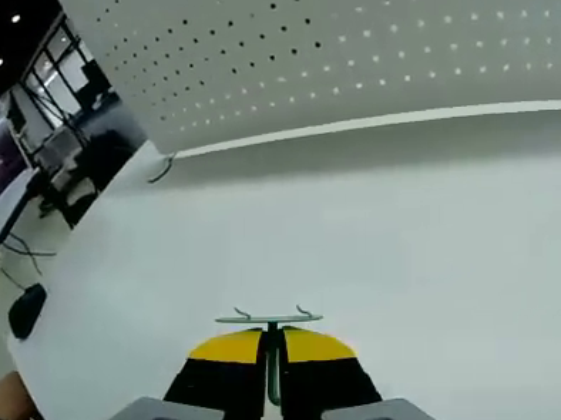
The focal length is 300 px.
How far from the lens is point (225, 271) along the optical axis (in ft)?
0.817

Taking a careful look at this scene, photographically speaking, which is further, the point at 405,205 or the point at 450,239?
the point at 405,205

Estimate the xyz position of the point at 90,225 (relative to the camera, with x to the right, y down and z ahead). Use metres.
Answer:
(-0.330, 0.033, 0.449)

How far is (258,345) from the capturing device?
0.094 meters

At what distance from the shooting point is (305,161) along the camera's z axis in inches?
12.25

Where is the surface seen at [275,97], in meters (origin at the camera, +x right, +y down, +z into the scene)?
(-0.005, -0.126, 0.321)

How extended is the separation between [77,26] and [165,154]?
0.264m

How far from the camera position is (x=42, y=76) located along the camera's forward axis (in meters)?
4.108

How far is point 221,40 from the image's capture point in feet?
0.920

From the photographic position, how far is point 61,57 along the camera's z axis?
3882 millimetres

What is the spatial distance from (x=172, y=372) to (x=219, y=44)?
31.6 centimetres

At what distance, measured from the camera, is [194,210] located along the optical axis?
0.337m

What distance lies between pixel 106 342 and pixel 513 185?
38.4cm

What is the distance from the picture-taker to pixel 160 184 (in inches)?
16.85

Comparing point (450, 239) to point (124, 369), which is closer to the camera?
point (450, 239)

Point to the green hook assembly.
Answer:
[271,333]

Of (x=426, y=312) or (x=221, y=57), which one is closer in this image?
(x=426, y=312)

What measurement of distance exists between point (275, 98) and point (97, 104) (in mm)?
2616
